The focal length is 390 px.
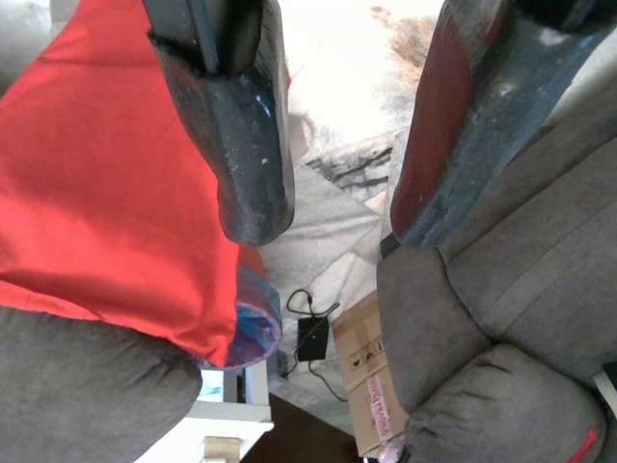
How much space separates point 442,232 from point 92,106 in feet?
1.367

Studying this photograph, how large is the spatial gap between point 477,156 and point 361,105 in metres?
0.722

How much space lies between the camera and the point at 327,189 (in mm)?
853

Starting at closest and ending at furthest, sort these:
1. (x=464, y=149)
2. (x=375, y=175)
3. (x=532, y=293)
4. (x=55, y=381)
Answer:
(x=464, y=149), (x=55, y=381), (x=532, y=293), (x=375, y=175)

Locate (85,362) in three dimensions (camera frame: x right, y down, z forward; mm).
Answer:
(-197, 114, 339)

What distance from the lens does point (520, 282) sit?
0.621 metres

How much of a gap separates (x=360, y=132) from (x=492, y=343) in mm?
456

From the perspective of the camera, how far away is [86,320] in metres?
0.348

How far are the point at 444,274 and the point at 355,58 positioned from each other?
0.429 meters

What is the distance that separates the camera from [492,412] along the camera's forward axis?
0.576 metres

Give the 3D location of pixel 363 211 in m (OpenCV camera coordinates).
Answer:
(0.119, -0.044, 0.896)

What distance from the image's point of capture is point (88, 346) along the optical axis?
1.123 ft

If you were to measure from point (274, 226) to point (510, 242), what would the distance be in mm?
655

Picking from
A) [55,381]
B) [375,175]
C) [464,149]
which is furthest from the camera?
[375,175]

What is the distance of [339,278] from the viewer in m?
1.017

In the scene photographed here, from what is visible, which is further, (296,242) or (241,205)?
(296,242)

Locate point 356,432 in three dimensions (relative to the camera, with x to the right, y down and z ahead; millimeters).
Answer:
(106, 480, 929)

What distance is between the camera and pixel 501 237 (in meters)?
0.667

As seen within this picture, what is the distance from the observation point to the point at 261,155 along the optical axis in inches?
2.57

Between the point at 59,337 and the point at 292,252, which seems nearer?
the point at 59,337

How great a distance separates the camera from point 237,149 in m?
0.063

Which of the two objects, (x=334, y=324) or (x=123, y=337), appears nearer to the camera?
(x=123, y=337)

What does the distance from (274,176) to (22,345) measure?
367 millimetres
